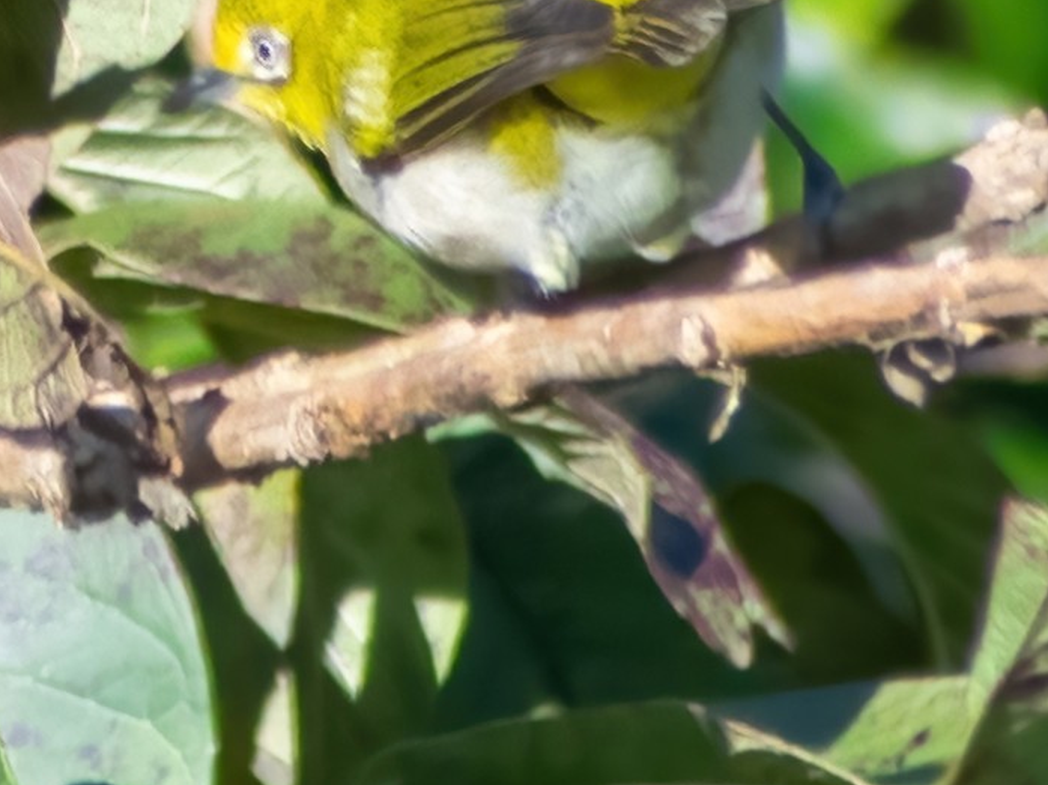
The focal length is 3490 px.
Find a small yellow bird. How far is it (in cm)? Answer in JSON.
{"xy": [511, 54], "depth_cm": 49.2}
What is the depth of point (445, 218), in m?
0.509
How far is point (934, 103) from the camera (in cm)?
53.3
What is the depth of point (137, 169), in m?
0.419
